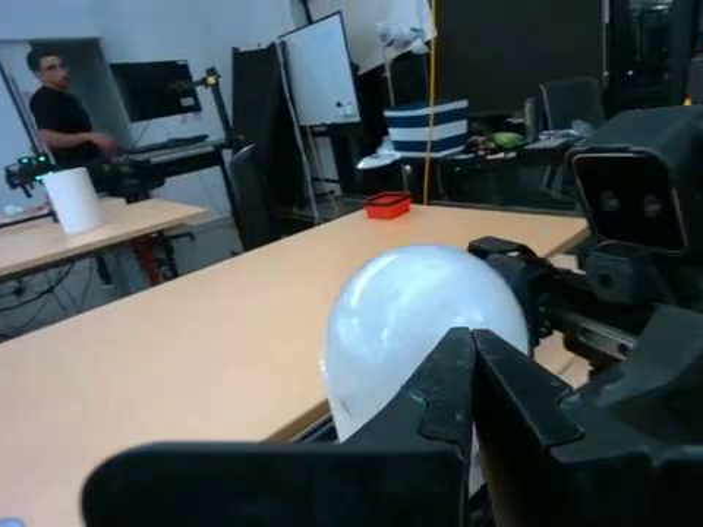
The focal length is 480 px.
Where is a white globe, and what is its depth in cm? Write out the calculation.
Location: (425, 290)
Edge pixels: (323, 365), (503, 279)
Size in the image = sqrt((503 - 323)^2 + (365 - 279)^2) = 199 px
Physical size ≈ 5.5 cm
Depth = focal length * physical size / size in the image = 480 * 5.5 / 199 = 13.3 cm
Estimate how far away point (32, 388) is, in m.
0.723
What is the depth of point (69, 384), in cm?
71.6
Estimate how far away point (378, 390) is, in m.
0.118
